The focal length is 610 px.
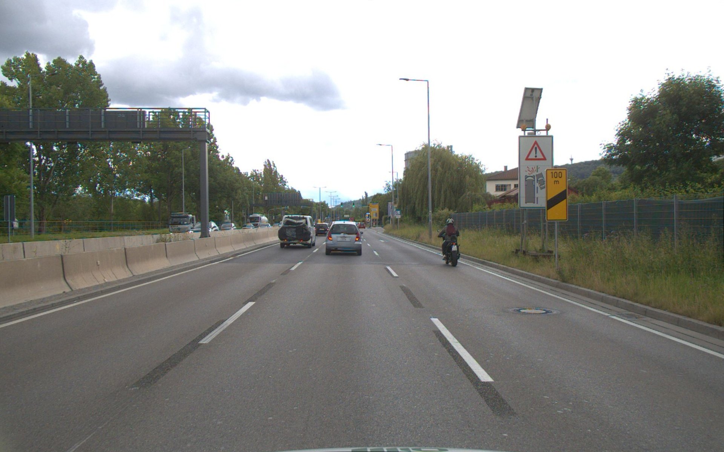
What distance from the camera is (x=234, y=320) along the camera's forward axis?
9554mm

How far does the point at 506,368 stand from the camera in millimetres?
6520

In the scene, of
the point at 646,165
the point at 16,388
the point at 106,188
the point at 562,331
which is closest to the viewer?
the point at 16,388

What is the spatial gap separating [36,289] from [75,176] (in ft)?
192

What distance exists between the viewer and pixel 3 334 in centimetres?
830

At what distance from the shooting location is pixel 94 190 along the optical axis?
79.9 metres

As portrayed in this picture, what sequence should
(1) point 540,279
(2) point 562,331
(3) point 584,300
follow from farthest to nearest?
(1) point 540,279
(3) point 584,300
(2) point 562,331

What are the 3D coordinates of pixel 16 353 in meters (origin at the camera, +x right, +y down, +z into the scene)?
(-4.15, 1.47, 7.18)

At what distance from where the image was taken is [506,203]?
41.1 metres

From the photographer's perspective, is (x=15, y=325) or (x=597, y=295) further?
(x=597, y=295)

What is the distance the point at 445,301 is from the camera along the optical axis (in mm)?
12288

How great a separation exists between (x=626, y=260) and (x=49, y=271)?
1303cm

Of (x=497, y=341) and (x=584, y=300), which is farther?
(x=584, y=300)

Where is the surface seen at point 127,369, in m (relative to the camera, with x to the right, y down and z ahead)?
(-2.53, 1.48, 6.40)

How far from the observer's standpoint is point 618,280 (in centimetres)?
1309

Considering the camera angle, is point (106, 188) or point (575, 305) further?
point (106, 188)

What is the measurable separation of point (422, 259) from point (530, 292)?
12552 mm

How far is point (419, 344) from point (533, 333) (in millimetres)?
1928

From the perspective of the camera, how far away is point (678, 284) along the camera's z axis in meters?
11.8

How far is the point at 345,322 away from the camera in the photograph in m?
9.45

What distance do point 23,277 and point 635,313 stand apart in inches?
432

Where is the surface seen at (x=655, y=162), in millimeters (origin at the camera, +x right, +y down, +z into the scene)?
(16559, -3289, 35016)

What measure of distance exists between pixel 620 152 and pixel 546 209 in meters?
18.2
